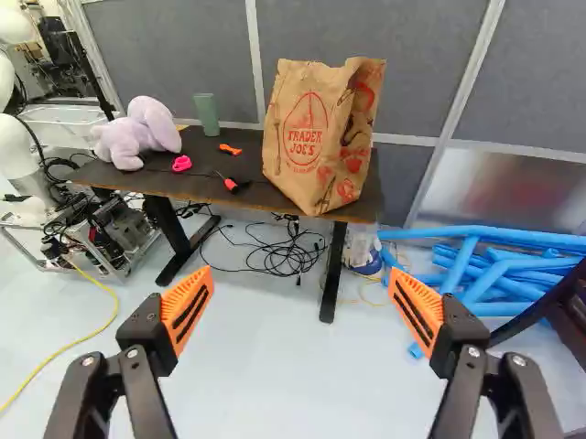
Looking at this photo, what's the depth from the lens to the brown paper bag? 56 cm
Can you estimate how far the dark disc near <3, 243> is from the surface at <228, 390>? I can't see the dark disc here.
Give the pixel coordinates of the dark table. <207, 165>
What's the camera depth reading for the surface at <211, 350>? 93 cm
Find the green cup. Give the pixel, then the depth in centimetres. <207, 113>, 100 cm
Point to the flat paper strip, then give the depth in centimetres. I can't see the flat paper strip here.
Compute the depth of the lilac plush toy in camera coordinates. 80 cm
